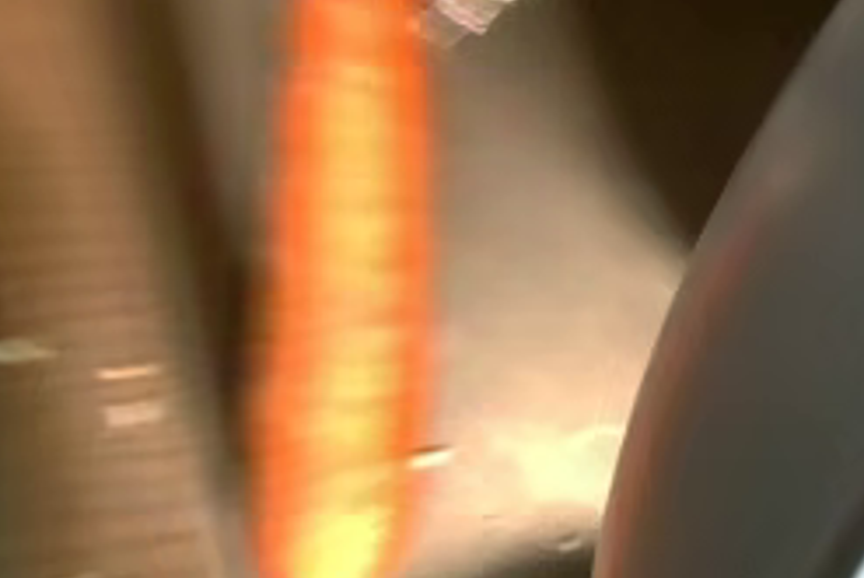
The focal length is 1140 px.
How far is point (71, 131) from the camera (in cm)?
18.9
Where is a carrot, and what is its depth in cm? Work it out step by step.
Position in the image: (341, 390)
Endpoints: (274, 196), (425, 205)
Span in the image = sqrt((425 - 274)**2 + (205 - 196)**2) = 151 px
Actual span ~ 2.4 cm
Distance = focal length * actual span / span in the image = 1140 * 2.4 / 151 = 18.1 cm
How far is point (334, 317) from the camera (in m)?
0.178
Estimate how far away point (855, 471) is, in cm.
5.5
